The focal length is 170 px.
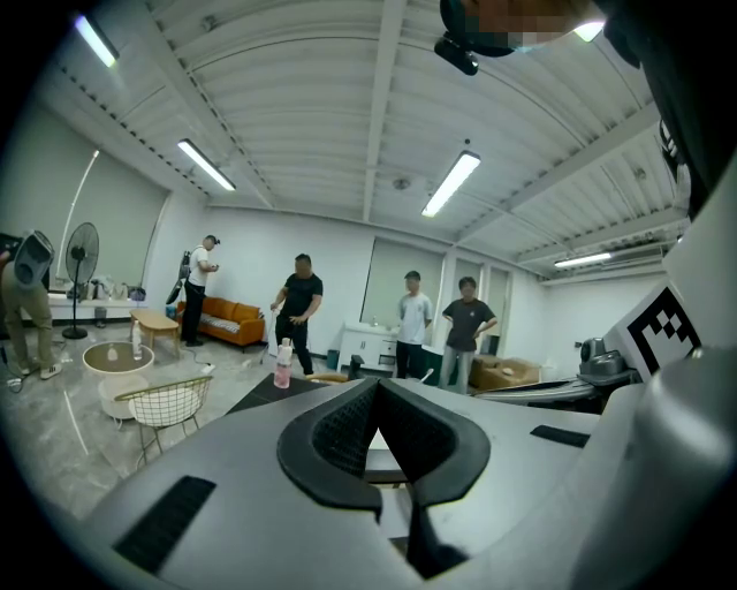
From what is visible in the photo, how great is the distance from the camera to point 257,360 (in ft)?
7.30

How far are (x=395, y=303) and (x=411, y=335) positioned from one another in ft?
3.75

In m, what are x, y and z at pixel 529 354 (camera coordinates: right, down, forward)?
(4.068, 1.565, 3.467)

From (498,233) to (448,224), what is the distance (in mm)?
965

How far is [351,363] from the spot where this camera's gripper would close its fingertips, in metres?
0.69

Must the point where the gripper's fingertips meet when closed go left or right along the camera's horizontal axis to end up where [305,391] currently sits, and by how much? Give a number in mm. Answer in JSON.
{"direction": "left", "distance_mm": 294}

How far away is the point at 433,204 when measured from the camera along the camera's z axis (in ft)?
6.39

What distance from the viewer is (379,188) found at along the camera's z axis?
230.4 centimetres

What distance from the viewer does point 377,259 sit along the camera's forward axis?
333.5cm

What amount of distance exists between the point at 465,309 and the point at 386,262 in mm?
1811

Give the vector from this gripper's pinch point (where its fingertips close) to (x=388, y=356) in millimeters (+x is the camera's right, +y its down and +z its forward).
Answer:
(251, 939, 2545)

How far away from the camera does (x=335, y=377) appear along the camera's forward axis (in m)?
1.01

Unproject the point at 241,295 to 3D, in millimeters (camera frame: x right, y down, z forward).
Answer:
(-2527, 27, 2888)

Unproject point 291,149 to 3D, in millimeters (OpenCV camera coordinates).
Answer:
(-987, -1783, 1652)

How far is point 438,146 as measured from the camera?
1.40m

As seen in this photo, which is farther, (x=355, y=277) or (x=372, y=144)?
(x=355, y=277)

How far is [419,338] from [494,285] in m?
2.71

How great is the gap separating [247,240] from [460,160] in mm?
3715

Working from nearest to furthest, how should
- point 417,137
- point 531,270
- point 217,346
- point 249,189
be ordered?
point 417,137, point 217,346, point 249,189, point 531,270

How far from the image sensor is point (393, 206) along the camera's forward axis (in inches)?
107.79

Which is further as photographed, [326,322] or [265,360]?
[326,322]

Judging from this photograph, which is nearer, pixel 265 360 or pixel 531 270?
pixel 265 360

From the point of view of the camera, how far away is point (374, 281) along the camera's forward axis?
330.1 cm

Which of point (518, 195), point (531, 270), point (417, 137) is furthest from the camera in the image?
point (531, 270)

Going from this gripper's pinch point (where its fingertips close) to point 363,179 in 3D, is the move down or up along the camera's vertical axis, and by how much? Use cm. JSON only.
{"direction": "up", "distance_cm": 165.4}

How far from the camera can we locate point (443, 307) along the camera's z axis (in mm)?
3321

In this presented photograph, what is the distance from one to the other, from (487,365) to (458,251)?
231.9 cm
